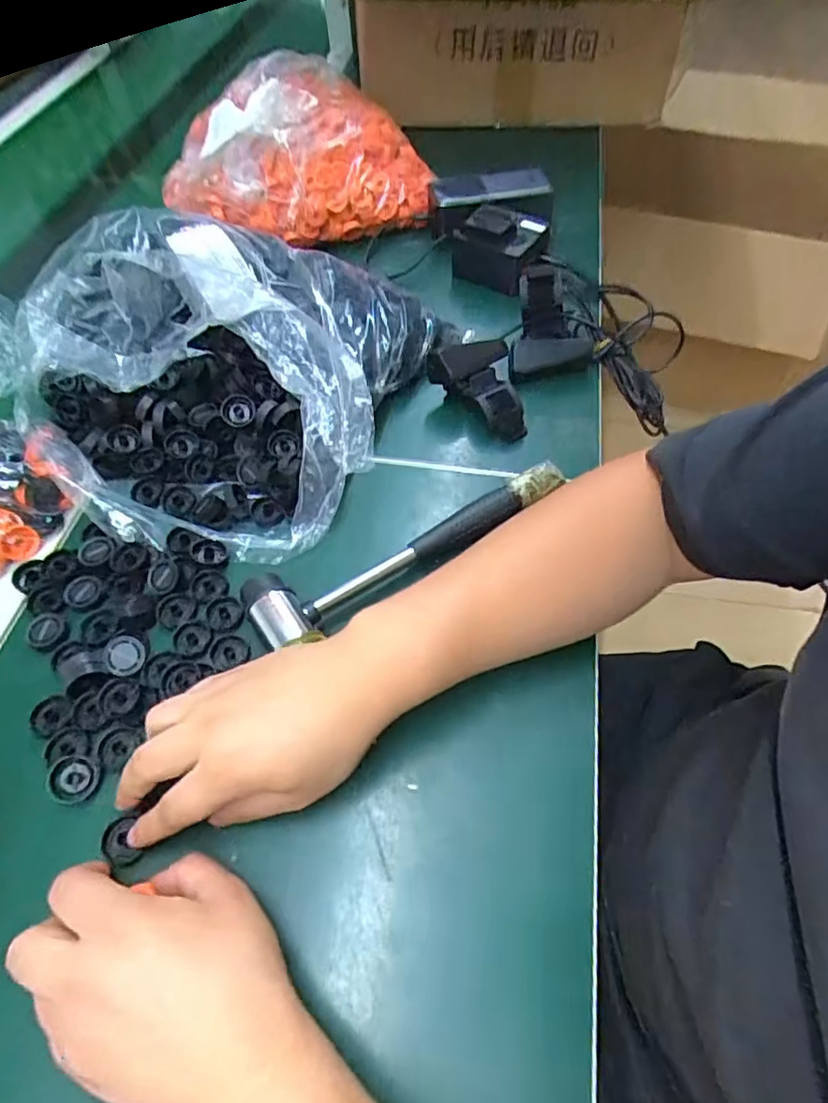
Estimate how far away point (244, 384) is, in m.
0.430
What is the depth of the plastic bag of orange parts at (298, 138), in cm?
70.2
